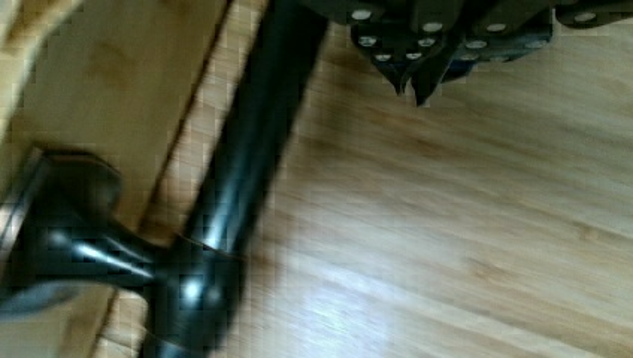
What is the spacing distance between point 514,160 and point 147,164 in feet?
0.527

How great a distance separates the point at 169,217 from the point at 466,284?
13.6cm

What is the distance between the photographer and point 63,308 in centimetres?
16.7

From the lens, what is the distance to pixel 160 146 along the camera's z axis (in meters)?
0.199

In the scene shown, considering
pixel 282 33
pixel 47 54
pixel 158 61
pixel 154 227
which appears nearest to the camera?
pixel 47 54

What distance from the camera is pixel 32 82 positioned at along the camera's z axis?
119mm

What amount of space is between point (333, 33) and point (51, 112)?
0.432 feet

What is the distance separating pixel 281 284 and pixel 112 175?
3.43 inches

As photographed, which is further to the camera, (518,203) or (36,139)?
(518,203)

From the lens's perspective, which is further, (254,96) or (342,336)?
(342,336)

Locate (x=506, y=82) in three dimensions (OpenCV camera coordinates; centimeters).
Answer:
(8.4, -4.2, 21.3)

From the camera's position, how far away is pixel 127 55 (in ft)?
0.509

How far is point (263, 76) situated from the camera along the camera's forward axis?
144mm

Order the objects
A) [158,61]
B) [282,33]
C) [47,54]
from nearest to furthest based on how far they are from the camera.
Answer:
1. [47,54]
2. [282,33]
3. [158,61]

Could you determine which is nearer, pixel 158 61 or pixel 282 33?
pixel 282 33

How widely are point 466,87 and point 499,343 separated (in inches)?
4.53

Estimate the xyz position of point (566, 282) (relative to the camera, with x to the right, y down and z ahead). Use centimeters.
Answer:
(10.6, 4.7, 20.2)

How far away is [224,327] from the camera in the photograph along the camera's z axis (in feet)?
0.451

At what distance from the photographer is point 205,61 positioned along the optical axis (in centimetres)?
21.4

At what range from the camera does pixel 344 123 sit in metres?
0.215

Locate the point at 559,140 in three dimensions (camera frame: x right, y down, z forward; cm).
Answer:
(10.6, -1.5, 20.9)

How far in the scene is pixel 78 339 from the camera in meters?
0.187
